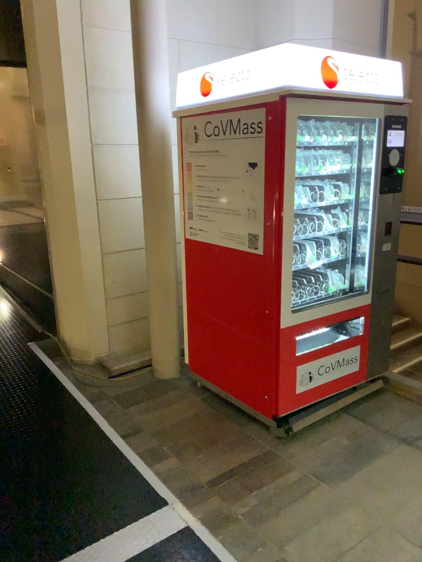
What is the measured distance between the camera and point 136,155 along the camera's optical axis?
136 inches

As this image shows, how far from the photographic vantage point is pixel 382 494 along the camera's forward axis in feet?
7.17

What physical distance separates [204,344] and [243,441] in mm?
702

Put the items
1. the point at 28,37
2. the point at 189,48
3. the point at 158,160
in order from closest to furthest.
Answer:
the point at 158,160 → the point at 28,37 → the point at 189,48

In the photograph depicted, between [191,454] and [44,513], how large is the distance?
0.79 meters

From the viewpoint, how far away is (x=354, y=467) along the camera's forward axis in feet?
7.77

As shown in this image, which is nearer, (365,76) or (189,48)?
(365,76)

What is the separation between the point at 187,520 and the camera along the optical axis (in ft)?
6.58

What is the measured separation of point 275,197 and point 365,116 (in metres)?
0.80

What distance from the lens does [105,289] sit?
143 inches

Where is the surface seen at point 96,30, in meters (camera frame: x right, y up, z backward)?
(-0.78, 1.68, -3.21)

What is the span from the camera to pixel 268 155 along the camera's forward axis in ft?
7.53

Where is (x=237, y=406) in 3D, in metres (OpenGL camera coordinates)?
(0.17, -0.83, -2.94)

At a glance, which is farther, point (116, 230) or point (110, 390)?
point (116, 230)

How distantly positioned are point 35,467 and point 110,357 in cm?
141

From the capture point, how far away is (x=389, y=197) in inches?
109

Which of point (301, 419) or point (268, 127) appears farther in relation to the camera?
point (301, 419)

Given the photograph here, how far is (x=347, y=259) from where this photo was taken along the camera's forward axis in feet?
12.5

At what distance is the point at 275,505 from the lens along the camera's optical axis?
7.02 ft

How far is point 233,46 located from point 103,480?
11.2 feet

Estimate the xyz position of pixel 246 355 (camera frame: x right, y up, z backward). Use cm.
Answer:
(21, -48, -276)

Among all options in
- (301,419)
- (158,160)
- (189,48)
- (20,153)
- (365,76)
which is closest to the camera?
(365,76)

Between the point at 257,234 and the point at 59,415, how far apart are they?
1.54m
